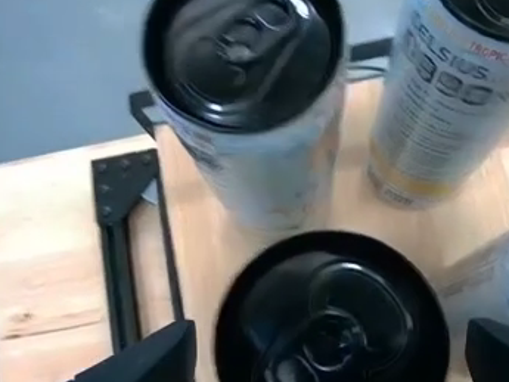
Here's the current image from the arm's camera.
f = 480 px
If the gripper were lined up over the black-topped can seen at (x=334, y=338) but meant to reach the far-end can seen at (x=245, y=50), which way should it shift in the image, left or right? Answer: left
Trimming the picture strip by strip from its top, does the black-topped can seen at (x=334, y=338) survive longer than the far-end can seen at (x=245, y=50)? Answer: yes
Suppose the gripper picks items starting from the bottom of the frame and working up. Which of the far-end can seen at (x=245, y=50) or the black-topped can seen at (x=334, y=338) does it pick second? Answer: the far-end can
